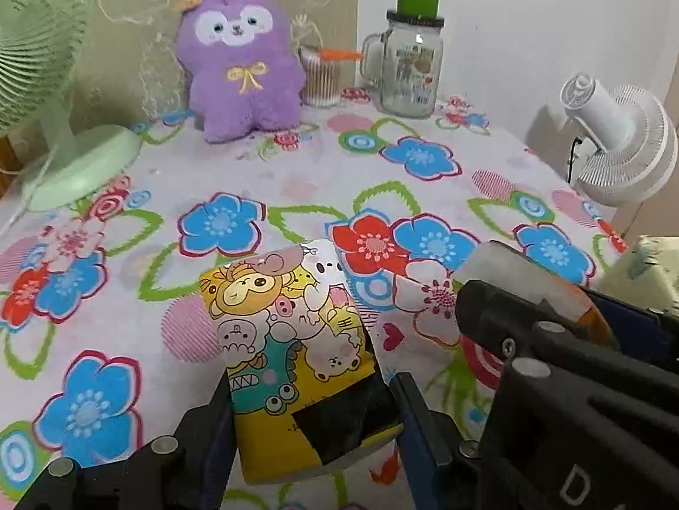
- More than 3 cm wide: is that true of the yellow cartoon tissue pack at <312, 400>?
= yes
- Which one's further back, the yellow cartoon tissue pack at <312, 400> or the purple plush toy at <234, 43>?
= purple plush toy
